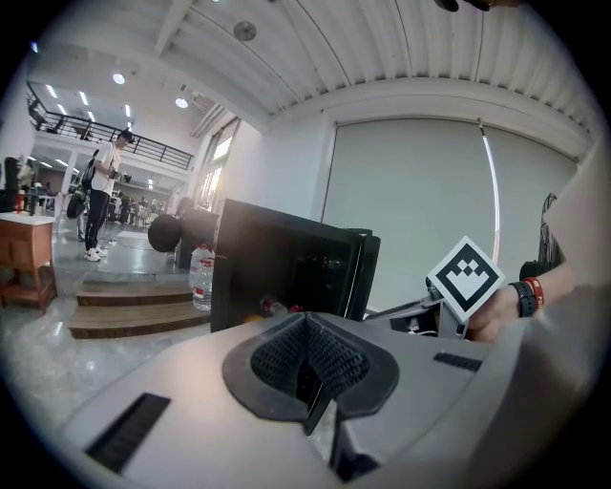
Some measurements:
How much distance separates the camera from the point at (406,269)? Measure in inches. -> ~47.6 in
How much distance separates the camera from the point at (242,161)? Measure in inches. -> ~96.5 in
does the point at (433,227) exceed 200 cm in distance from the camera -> nope
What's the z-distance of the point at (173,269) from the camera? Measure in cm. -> ~157.6 cm
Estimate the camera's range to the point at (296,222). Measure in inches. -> ~13.1 in
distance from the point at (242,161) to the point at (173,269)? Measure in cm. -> ~221.2 cm
